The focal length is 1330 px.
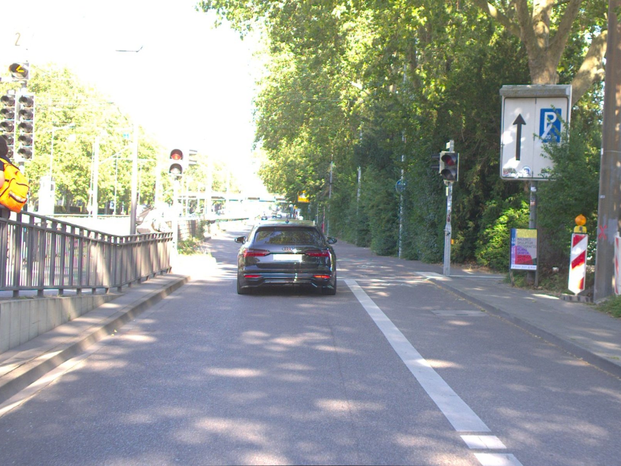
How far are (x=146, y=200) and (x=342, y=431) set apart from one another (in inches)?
663

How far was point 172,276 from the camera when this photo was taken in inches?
1178

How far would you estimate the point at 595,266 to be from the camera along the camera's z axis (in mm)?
24744

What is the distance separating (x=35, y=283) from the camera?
14.8 m

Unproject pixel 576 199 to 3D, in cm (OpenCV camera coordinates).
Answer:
(528, -66, 2647)

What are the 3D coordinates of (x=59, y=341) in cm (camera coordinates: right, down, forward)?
(-287, 124, 1521)

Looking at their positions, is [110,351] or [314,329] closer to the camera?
[110,351]

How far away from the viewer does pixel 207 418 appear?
10477 mm

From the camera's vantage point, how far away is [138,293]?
78.9 ft

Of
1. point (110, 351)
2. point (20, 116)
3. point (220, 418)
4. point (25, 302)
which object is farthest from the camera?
point (20, 116)

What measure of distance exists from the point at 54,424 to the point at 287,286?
13.7 meters

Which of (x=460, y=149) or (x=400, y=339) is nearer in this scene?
(x=400, y=339)

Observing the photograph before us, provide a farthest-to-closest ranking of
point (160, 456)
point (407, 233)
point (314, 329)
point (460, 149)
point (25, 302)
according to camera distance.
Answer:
point (407, 233) > point (460, 149) > point (314, 329) > point (25, 302) > point (160, 456)

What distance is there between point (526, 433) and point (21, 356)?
585 cm

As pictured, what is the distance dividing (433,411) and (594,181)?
15645 millimetres

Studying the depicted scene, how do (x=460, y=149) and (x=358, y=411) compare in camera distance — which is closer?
(x=358, y=411)

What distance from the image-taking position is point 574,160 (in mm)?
27753

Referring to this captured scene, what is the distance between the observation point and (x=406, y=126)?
52.1m

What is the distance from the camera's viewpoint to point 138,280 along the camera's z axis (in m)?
23.9

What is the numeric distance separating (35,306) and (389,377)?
4.05m

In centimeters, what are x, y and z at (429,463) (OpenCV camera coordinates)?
(78, 149, 864)

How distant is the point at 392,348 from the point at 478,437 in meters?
6.47

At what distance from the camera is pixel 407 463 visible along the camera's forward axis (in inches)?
339
